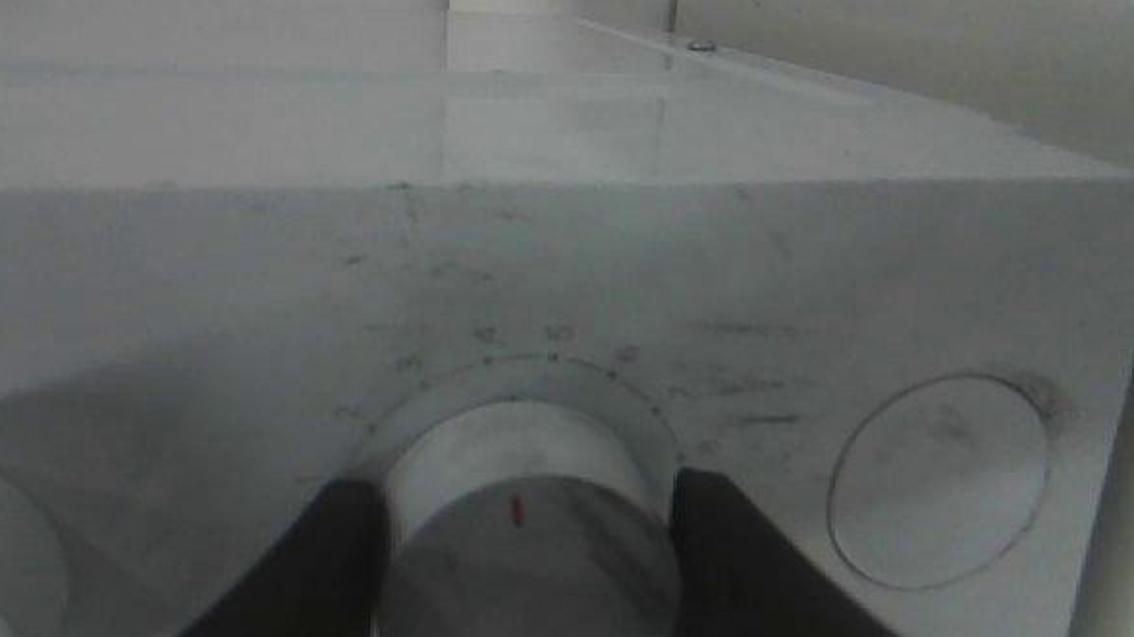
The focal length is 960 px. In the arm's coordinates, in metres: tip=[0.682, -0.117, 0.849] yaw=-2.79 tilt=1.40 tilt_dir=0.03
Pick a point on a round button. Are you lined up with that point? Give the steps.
Round button: pixel (942, 477)
Where the gripper would land if lowered straight down: (517, 547)
Gap right in the picture ≈ -0.007 m, after correcting for the viewing angle (in raw pixels, the point is right of the landing spot)
Gap up in the picture ≈ 0.005 m
Picture right, in the arm's axes = (cos(yaw), sin(yaw)) = (cos(-2.79), sin(-2.79)) = (-0.939, -0.344)
Picture up, in the arm's axes = (-sin(yaw), cos(yaw)) = (0.344, -0.939)
Move = gap right · picture right + gap up · picture up = -0.007 · (-0.939, -0.344) + 0.005 · (0.344, -0.939) = (0.008, -0.002) m
Goal = tip + move = (0.682, -0.117) + (0.008, -0.002) = (0.690, -0.119) m
Distance to move = √(0.008² + (-0.002)²) = 0.008 m
Lined up (within 0.02 m)? 0.008 < 0.02, so yes
